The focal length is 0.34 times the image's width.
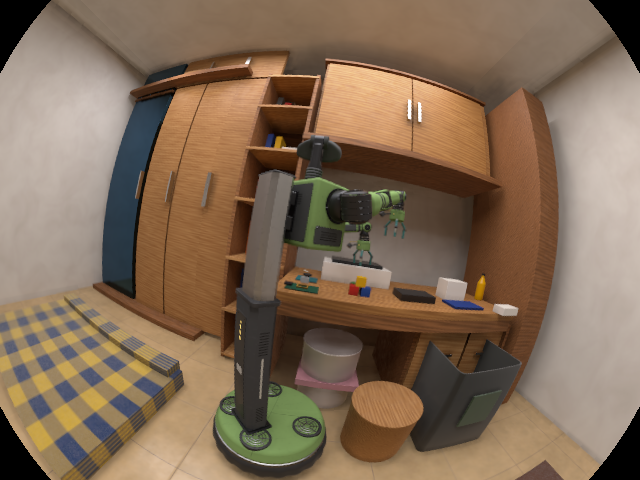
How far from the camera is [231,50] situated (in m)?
1.620

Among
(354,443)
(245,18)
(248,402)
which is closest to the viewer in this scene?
(248,402)

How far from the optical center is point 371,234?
215.3 cm

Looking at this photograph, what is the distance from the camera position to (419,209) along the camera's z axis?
2127mm

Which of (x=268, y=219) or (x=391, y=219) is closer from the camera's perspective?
(x=268, y=219)

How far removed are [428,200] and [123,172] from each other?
3.562 metres

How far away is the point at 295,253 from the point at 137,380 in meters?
1.578

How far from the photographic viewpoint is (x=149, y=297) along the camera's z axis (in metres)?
1.752

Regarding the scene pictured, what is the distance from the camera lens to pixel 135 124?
174.6cm

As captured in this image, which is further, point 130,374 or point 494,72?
point 494,72

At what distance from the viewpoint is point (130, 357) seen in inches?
35.01

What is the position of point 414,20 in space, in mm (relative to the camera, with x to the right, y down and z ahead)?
(779, -1810, 1004)

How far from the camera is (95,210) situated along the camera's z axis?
1677 mm

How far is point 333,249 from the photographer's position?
0.731 meters

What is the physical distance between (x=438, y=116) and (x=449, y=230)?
4.047ft

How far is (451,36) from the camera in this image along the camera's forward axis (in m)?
1.024

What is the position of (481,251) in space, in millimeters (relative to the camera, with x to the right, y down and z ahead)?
(1486, 106, 1616)

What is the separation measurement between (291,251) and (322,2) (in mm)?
2137

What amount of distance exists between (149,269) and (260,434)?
6.375ft

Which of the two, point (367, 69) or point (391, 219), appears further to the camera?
point (367, 69)

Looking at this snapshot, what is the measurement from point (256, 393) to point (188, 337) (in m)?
1.364

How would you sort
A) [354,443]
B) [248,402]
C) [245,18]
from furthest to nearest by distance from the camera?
[245,18]
[354,443]
[248,402]

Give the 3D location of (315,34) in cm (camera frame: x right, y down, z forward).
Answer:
(-4.3, -195.1, 140.8)
